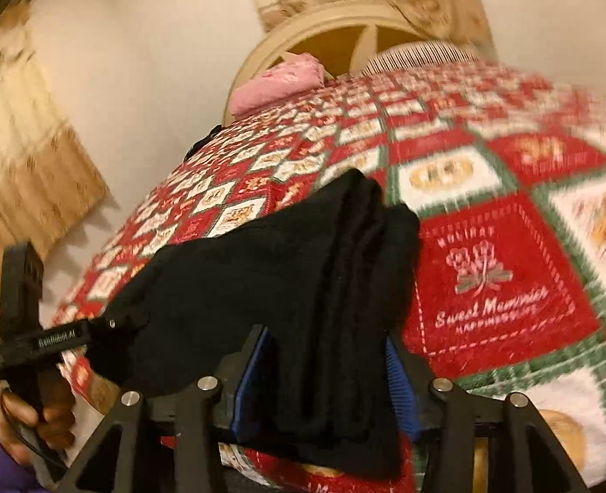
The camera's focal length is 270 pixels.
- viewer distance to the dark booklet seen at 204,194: not in this picture
